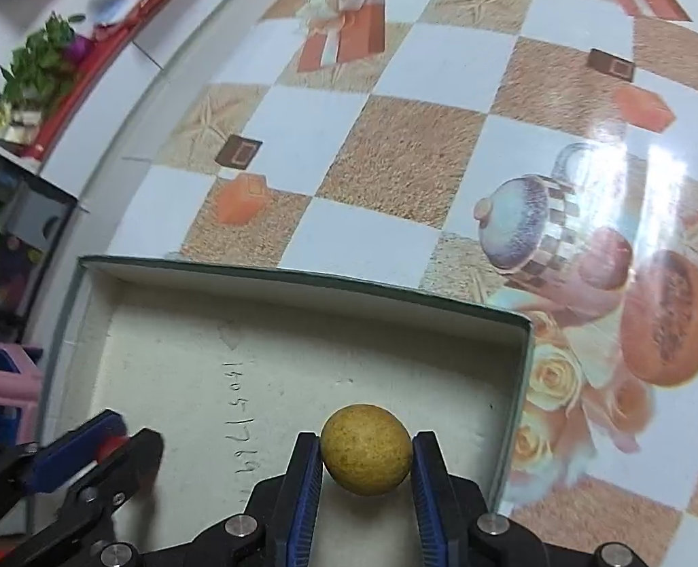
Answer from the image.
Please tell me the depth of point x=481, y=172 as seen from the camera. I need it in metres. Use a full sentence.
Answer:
Along the camera's viewing axis, point x=481, y=172 is 0.167m out.
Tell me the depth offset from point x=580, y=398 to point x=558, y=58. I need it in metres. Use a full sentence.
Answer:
The distance from the camera to point x=558, y=58 minus the distance to point x=580, y=398 comes out to 0.052m.
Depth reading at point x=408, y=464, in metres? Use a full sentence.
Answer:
The camera is separated from point x=408, y=464 by 0.110m.
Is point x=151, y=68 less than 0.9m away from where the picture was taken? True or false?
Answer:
False.
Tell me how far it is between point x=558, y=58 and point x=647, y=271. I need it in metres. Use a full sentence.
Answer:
The direct distance between point x=558, y=58 and point x=647, y=271 works out to 0.123m.
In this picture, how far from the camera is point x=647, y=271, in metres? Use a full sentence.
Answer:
The distance from the camera to point x=647, y=271 comes out to 0.129m.
